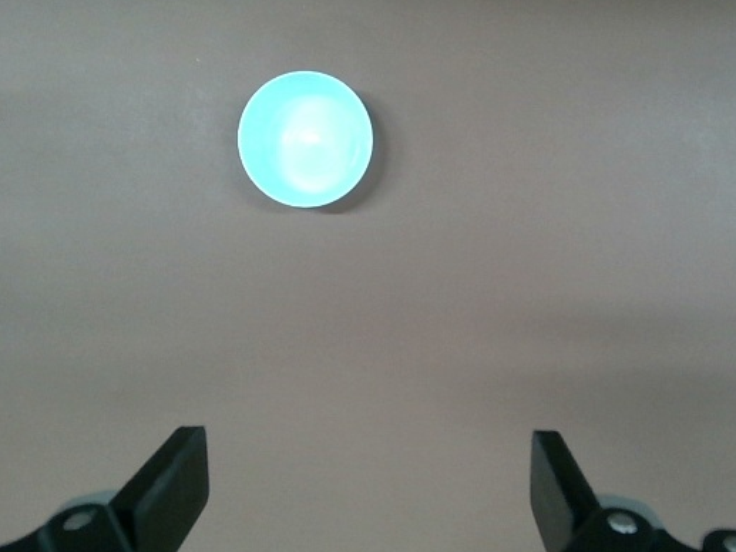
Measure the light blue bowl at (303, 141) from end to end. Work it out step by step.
Real size ≈ 12.1 cm
Edge pixels: (305, 71), (305, 207)
Apparent size = 207 - 71 = 136 px
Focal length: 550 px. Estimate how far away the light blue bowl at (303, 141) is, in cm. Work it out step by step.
Distance = focal length · real size / apparent size = 550 · 12.1 / 136 = 48.9 cm
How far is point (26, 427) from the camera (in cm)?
55.2
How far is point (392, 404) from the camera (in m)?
0.54
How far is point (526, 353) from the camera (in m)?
0.54
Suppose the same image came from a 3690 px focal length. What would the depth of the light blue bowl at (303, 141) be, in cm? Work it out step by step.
Distance = focal length · real size / apparent size = 3690 · 12.1 / 136 = 328.3 cm
